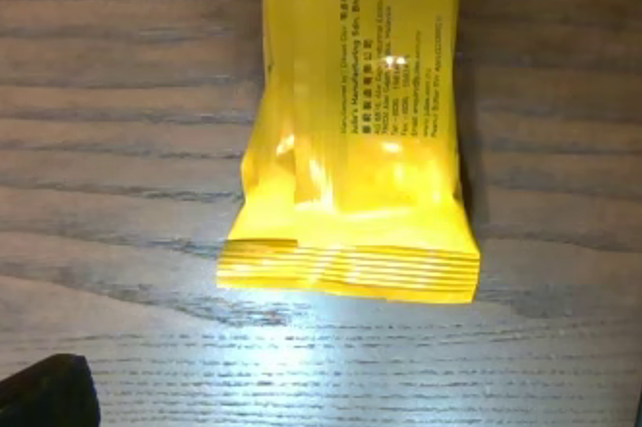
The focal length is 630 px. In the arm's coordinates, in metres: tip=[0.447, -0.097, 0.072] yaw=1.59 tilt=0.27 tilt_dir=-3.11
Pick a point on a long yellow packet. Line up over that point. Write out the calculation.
Long yellow packet: at (350, 227)
Spot straight below the gripper: (388, 261)
Gap right in the picture: about -0.009 m
Gap up in the picture: about 0.010 m
Picture right, in the arm's axes = (cos(yaw), sin(yaw)) = (cos(1.59), sin(1.59)) = (-0.019, 1.000)
Picture up, in the arm's axes = (-sin(yaw), cos(yaw)) = (-1.000, -0.019)
Move = gap right * picture right + gap up * picture up = -0.009 * (-0.019, 1.000) + 0.010 * (-1.000, -0.019) = (-0.010, -0.009) m
Target = tip + move = (0.447, -0.097) + (-0.010, -0.009) = (0.437, -0.106) m
Distance to move = sqrt((-0.010)^2 + (-0.009)^2) = 0.013 m
Lined up to begin with (within 0.02 m)? 0.013 < 0.02, so yes
